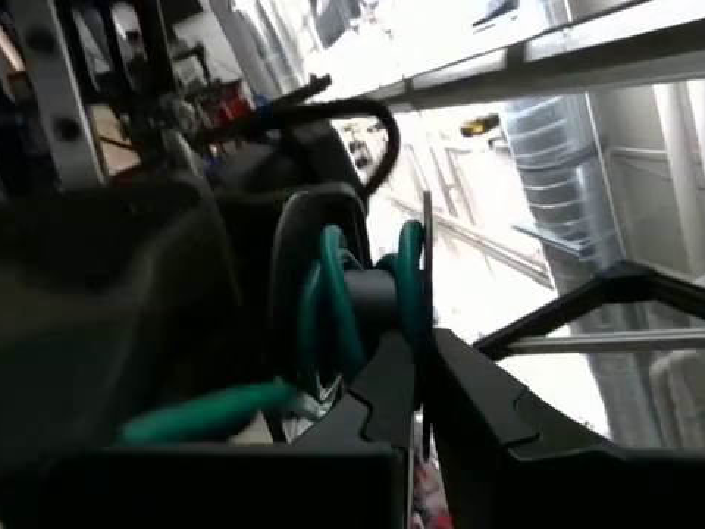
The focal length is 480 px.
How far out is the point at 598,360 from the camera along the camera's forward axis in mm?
3006

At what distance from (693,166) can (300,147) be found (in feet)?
8.28

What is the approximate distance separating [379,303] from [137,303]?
0.178 ft

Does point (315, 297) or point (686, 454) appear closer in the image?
point (686, 454)

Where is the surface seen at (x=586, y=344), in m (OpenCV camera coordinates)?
(0.325, 0.111, 0.645)

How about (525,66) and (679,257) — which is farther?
(679,257)

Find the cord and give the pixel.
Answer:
(337, 300)

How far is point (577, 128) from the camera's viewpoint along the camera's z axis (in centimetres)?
251.8

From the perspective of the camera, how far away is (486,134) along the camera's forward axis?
3.61 meters

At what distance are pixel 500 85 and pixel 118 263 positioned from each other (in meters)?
2.14

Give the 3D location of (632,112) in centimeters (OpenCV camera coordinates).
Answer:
(143.4, -77.9, 237.0)

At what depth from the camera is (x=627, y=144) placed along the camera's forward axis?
8.185ft

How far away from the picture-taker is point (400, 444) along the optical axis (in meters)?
0.06

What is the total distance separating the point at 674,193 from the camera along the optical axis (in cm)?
217.9

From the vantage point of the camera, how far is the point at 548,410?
0.214ft

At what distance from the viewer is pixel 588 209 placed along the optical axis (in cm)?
265.8

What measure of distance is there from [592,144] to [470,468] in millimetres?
2916

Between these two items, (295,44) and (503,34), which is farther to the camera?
(295,44)
